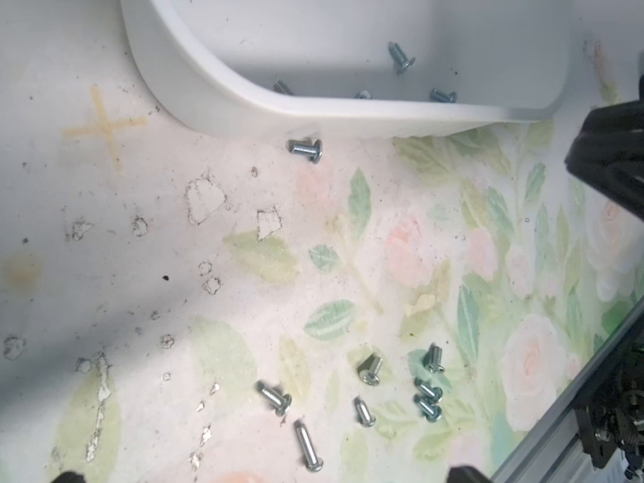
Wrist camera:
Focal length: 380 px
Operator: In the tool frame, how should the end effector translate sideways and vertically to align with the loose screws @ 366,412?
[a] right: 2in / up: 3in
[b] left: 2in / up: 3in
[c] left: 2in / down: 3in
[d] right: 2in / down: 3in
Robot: [d] right: 2in / down: 3in
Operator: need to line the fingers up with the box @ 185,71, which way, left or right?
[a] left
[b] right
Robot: [a] left
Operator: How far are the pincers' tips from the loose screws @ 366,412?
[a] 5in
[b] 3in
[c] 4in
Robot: [a] 5in
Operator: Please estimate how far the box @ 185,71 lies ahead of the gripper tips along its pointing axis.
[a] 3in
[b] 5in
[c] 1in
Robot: [a] 3in
